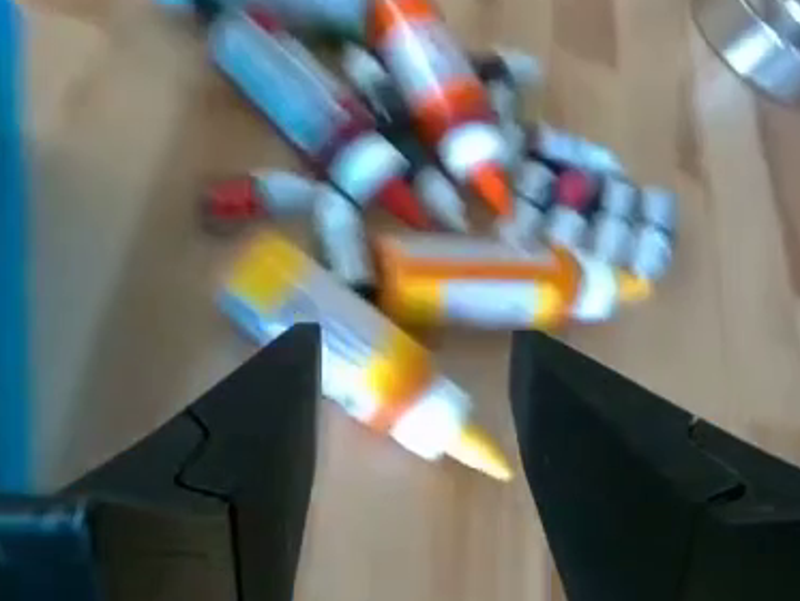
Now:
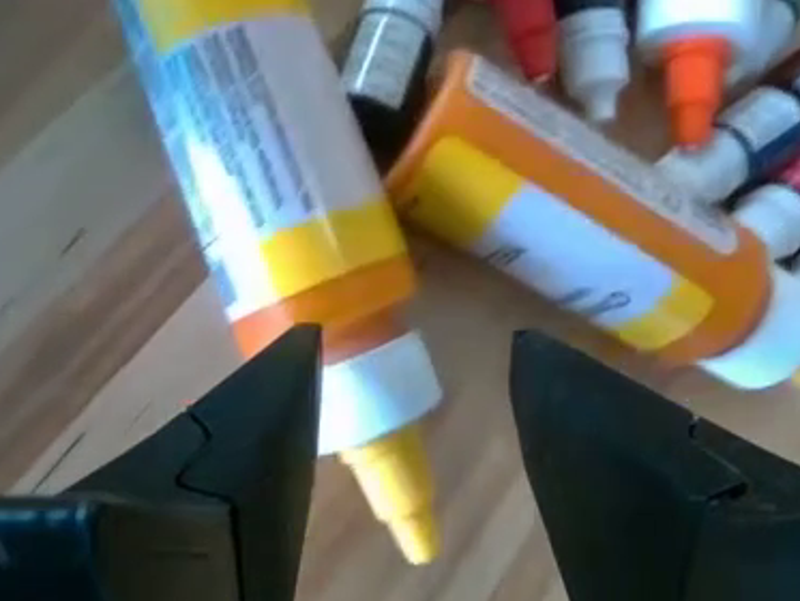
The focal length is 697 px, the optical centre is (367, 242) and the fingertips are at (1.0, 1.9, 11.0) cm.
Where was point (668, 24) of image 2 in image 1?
[464, 168]
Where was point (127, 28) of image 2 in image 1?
[240, 316]
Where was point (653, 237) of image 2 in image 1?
[518, 273]
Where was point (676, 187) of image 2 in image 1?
[513, 243]
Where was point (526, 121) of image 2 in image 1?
[435, 254]
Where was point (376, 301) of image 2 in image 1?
[418, 375]
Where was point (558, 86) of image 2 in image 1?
[432, 223]
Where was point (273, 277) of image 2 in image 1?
[376, 390]
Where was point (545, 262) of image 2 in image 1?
[478, 311]
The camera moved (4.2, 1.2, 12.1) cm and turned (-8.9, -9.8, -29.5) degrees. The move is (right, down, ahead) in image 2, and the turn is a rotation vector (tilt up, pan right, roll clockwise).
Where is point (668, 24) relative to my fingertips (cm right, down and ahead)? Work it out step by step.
Match in image 1: (464, 168)
Lens distortion: small
Corrected for the turn = (464, 168) rotated by (8.9, 9.8, 29.5) degrees = (643, 148)
Parallax in y = 148 - 24 = 124 px
Pixels from centre = 148 - 242 = -94 px
Depth = (focal length · move down - pixels from centre · move ahead) / parallax = (697 · 1.2 - (-94) · 12.1) / 124 = (836.4 - (-1137.4)) / 124 = 1973.8 / 124 = 15.9 cm
Right of the camera = (x - centre x) · depth / focal length = (668 - 367) · 15.9 / 697 = 6.9 cm
Down from the camera = (y - centre y) · depth / focal length = (24 - 242) · 15.9 / 697 = -5.0 cm
From the fingertips = (right, down, depth) - fingertips = (6.9, -5.0, 15.9) - (1.0, 1.9, 11.0) = (5.9, -6.9, 4.9) cm
Between the fingers? no
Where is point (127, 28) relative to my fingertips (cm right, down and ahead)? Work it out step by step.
Match in image 1: (240, 316)
Lens distortion: small
Corrected for the turn = (240, 316) rotated by (8.9, 9.8, 29.5) degrees = (363, 170)
Parallax in x = 363 - 127 = 236 px
Pixels from centre = 363 - 367 = -4 px
Depth = (focal length · move right - pixels from centre · move ahead) / parallax = (697 · 4.2 - (-4) · 12.1) / 236 = (2927.4 - (-48.4)) / 236 = 2975.8 / 236 = 12.6 cm
Right of the camera = (x - centre x) · depth / focal length = (127 - 367) · 12.6 / 697 = -4.3 cm
Down from the camera = (y - centre y) · depth / focal length = (28 - 242) · 12.6 / 697 = -3.9 cm
From the fingertips = (right, down, depth) - fingertips = (-4.3, -3.9, 12.6) - (1.0, 1.9, 11.0) = (-5.3, -5.8, 1.6) cm
Between the fingers? no
